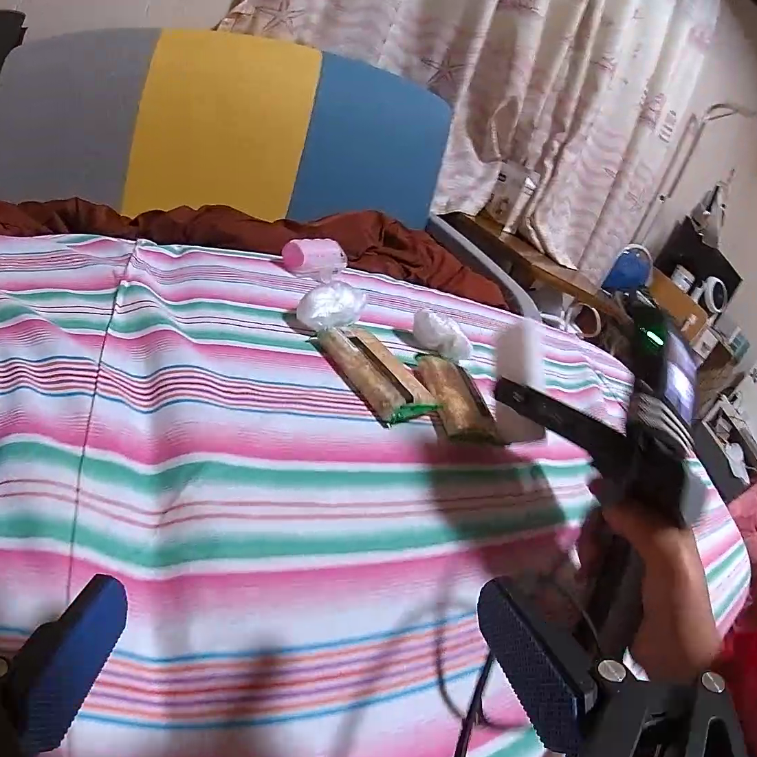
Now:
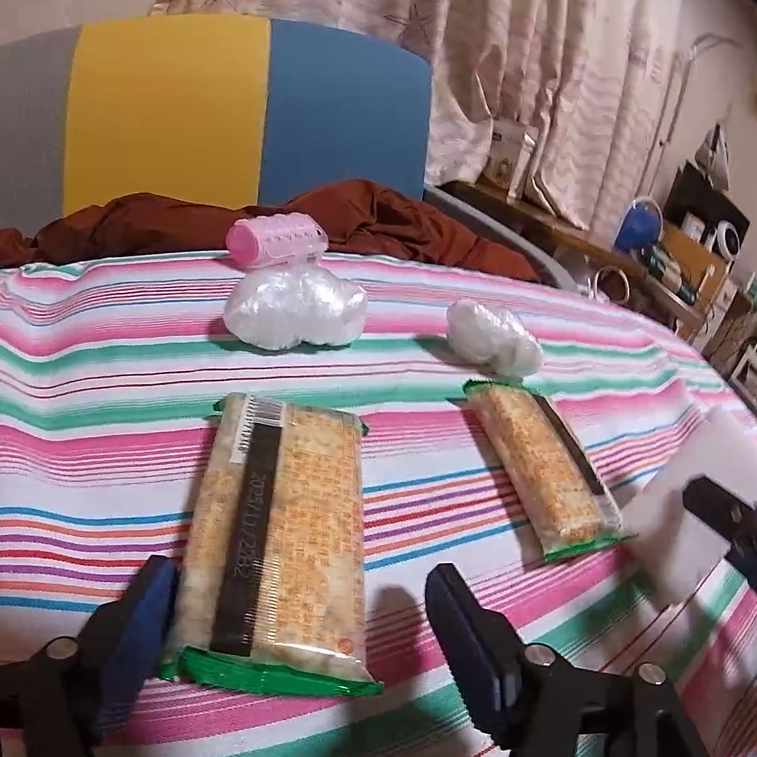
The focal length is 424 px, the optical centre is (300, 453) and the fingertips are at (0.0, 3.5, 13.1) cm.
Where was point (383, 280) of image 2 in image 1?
[379, 291]
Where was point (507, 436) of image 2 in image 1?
[434, 382]
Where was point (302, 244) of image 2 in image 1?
[331, 261]
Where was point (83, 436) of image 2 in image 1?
[216, 343]
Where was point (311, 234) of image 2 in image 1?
[337, 255]
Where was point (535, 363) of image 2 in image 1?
[465, 352]
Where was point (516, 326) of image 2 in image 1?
[454, 327]
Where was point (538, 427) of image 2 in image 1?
[453, 378]
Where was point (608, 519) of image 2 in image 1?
[489, 426]
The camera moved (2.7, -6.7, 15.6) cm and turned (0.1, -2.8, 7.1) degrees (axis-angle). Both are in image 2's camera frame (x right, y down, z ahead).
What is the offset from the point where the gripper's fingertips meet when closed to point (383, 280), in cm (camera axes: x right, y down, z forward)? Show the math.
Same point in image 1: (379, 291)
Lens distortion: small
Corrected for the turn = (379, 291) rotated by (-0.1, 2.8, -7.1) degrees = (380, 280)
Disparity in x = 380 − 383 = -3 px, too small to triangulate
Depth ≈ 30.2 cm
Right of the camera ≈ 6.4 cm
Down from the camera ≈ -13.3 cm
From the fingertips = (right, down, depth) − fingertips = (6.4, -13.3, 30.2) − (0.0, 3.5, 13.1) = (6.4, -16.8, 17.1) cm
Is that point where the fingertips would close? no
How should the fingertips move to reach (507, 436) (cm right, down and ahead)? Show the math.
Same point in image 1: (434, 382)
Lens distortion: too large to triangulate
Depth ≈ 17.7 cm
Right of the camera ≈ 9.4 cm
Down from the camera ≈ -0.8 cm
From the fingertips = (right, down, depth) − fingertips = (9.4, -0.8, 17.7) − (0.0, 3.5, 13.1) = (9.4, -4.3, 4.6) cm
Is that point where the fingertips would close? no
